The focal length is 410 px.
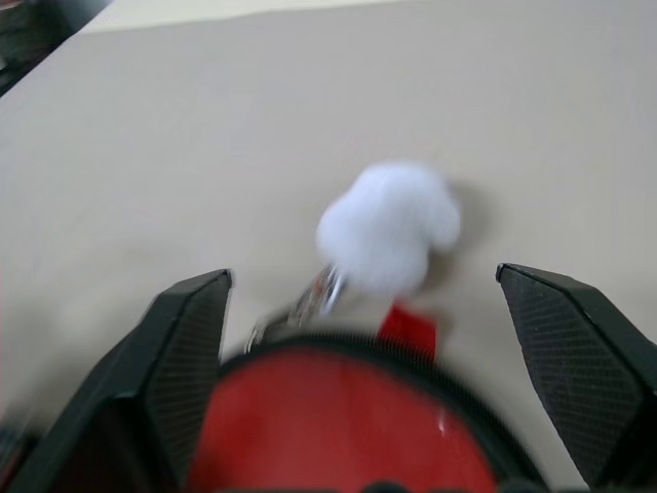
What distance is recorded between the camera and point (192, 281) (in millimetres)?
90

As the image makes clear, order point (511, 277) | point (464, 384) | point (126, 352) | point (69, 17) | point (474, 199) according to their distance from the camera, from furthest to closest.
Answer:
1. point (69, 17)
2. point (474, 199)
3. point (464, 384)
4. point (511, 277)
5. point (126, 352)

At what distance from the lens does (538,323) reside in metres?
0.09

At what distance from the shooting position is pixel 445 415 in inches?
5.79

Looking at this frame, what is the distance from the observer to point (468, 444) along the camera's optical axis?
14.0 cm

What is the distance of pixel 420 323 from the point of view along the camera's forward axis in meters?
0.17

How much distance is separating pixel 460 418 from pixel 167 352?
0.376 ft

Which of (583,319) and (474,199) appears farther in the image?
(474,199)

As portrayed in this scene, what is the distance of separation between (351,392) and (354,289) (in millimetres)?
50

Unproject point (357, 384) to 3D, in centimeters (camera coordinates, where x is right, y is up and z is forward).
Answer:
(1.4, -5.6, 16.4)

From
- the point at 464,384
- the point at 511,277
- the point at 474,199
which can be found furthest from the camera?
the point at 474,199

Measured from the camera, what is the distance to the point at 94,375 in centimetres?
6.2

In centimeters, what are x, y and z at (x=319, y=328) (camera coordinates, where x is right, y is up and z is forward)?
(-0.1, -3.7, 18.2)

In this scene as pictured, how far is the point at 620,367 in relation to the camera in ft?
0.20

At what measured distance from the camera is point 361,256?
7.59 inches

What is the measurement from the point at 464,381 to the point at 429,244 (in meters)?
0.07

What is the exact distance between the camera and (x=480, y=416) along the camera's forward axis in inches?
5.50

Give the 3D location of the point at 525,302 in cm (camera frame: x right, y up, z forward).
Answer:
(4.7, -1.3, 9.3)

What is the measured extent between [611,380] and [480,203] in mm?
152

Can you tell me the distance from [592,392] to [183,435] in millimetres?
71

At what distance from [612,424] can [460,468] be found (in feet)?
0.29

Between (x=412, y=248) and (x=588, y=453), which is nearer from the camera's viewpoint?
(x=588, y=453)
